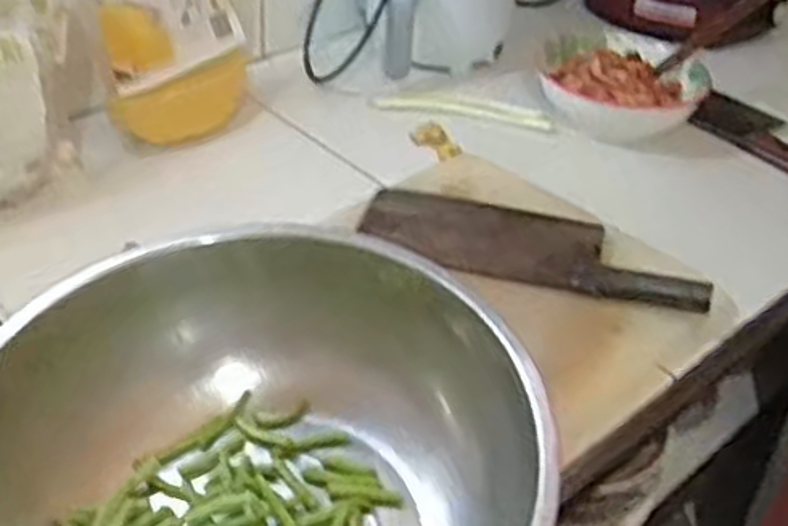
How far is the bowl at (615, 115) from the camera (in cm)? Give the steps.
Endpoints: (543, 47), (712, 88)
Physical span ≈ 18.3 cm
Span in pixels = √((712 - 543)² + (88 - 47)²) = 174 px
Focal length ≈ 960 px
Distance from the camera = focal length · physical span / span in pixels = 960 · 18.3 / 174 = 101.0 cm
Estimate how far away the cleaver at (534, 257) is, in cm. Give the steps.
Endpoints: (359, 218), (713, 286)
Physical span ≈ 29.1 cm
Span in pixels = √((713 - 359)² + (286 - 218)²) = 360 px
Distance from the camera = focal length · physical span / span in pixels = 960 · 29.1 / 360 = 77.6 cm
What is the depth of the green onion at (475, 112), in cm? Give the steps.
Endpoints: (374, 99), (555, 125)
Physical span ≈ 19.2 cm
Span in pixels = √((555 - 374)² + (125 - 99)²) = 183 px
Distance from the camera = focal length · physical span / span in pixels = 960 · 19.2 / 183 = 100.7 cm
